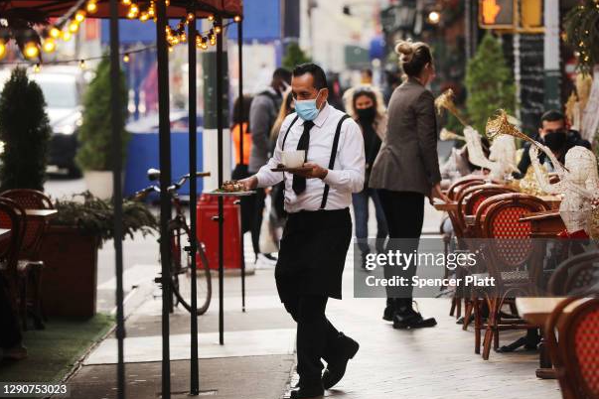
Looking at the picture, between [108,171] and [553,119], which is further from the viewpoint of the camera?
[108,171]

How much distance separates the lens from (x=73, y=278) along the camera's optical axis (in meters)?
19.2

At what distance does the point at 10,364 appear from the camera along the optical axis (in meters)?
15.5

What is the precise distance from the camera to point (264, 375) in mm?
14640

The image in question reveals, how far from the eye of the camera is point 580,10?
1915 cm

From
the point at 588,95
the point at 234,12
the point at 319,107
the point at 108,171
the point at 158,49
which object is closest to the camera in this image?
the point at 158,49

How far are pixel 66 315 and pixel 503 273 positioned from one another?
17.3 ft

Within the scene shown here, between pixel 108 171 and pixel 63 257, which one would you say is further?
pixel 108 171

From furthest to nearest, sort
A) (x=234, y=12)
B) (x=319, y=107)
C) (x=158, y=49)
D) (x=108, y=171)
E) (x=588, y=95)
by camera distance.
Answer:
1. (x=108, y=171)
2. (x=588, y=95)
3. (x=234, y=12)
4. (x=319, y=107)
5. (x=158, y=49)

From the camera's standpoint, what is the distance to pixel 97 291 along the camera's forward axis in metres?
23.2

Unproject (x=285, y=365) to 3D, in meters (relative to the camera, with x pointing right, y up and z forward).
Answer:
(-0.10, -1.14, 15.21)

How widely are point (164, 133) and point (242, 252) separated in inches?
333

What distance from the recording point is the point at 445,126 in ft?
128

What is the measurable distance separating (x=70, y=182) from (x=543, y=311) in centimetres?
4743

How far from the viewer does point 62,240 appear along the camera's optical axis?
19.2 metres

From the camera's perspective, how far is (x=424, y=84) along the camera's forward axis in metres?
17.5

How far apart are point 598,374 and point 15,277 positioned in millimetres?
8850

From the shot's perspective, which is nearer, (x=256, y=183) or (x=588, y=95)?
(x=256, y=183)

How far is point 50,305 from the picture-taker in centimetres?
1924

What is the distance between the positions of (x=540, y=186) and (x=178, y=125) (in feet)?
102

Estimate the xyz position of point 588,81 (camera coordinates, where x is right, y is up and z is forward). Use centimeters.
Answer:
(289, 118, 2217)

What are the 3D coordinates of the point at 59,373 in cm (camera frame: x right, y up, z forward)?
(-164, -119, 1514)

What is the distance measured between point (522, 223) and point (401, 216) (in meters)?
2.19
